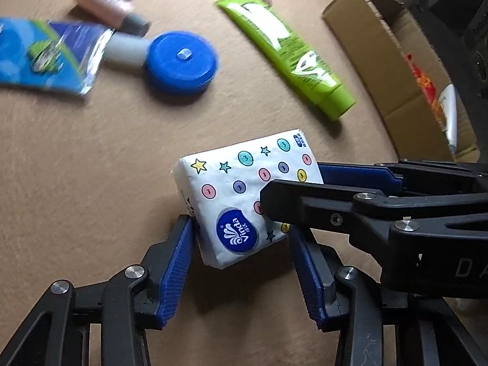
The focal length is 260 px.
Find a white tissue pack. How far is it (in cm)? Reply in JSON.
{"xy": [219, 184], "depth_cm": 11.6}
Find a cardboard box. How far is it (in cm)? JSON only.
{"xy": [373, 28], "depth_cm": 23.5}
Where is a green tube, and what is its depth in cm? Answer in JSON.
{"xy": [295, 59], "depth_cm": 21.4}
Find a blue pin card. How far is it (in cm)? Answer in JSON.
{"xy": [60, 49], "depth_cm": 13.3}
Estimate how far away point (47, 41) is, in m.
0.130
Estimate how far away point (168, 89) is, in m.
0.160
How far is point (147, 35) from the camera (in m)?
0.173
